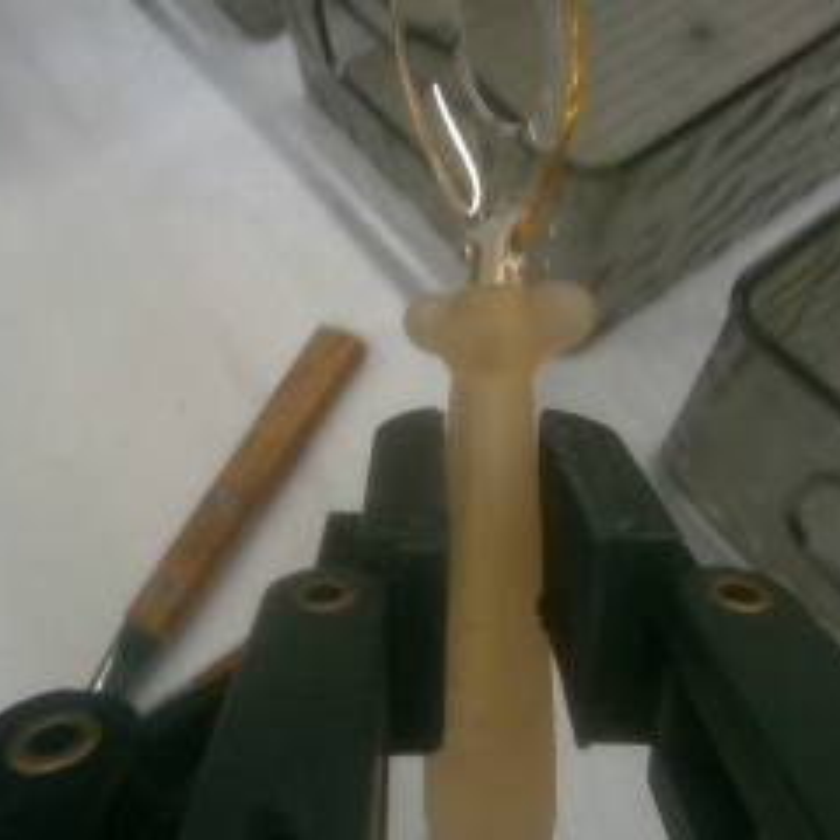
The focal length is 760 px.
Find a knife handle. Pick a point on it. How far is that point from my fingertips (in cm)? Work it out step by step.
Where the fingertips would meet: at (482, 465), depth ≈ 11.2 cm
Knife handle: at (323, 369), depth ≈ 21.9 cm
Forward = object depth − fingertip depth = 21.9 − 11.2 = 10.7 cm
Right of the fingertips ≈ -3.7 cm
Down from the fingertips ≈ -2.1 cm
Total distance = √(forward² + right² + down²) = √(10.7² + (-3.7)² + (-2.1)²) = 11.5 cm
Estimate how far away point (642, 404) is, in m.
0.22
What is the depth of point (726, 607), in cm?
6.6
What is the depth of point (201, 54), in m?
0.30
